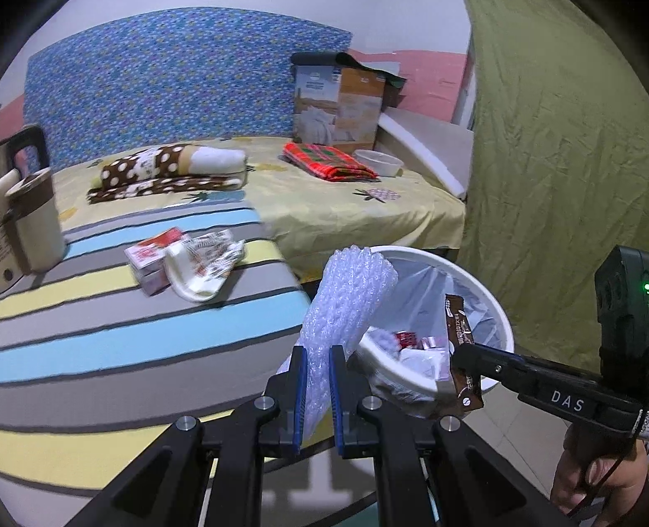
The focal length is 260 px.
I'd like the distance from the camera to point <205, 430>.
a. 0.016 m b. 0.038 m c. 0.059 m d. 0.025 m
c
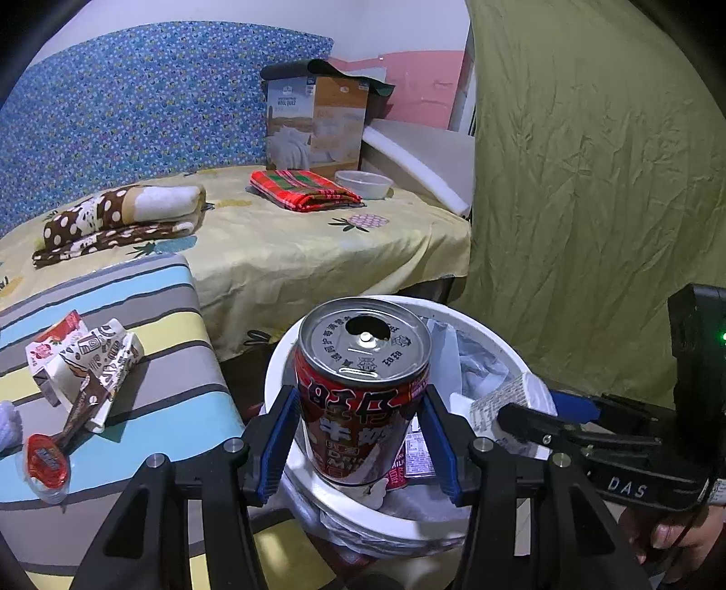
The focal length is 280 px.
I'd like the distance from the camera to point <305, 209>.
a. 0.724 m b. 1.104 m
a
